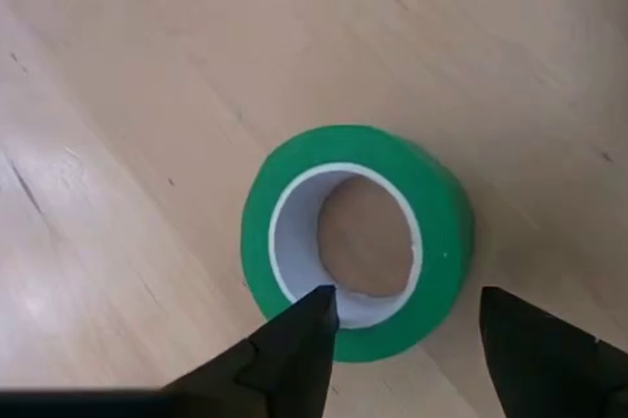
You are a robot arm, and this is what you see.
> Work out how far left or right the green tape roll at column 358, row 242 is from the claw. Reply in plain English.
The left-right offset of the green tape roll at column 358, row 242 with respect to the end effector is 0.6 inches to the left.
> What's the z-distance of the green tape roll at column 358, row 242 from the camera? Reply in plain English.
The picture puts the green tape roll at column 358, row 242 at a depth of 5.0 inches.
